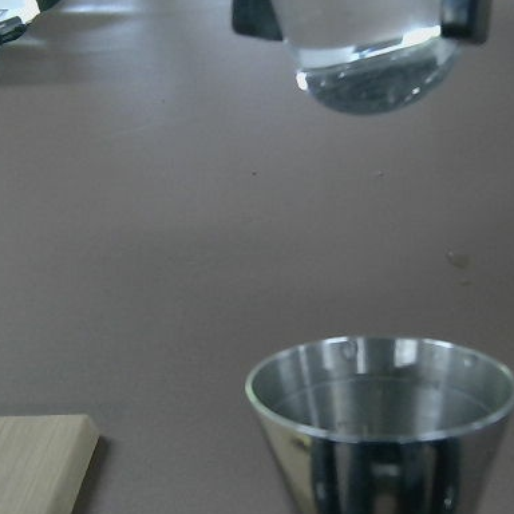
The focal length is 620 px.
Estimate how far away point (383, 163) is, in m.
0.459
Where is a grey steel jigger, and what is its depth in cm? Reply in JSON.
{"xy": [344, 449], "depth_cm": 10.1}
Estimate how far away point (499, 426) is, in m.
0.110
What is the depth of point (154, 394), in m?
0.318
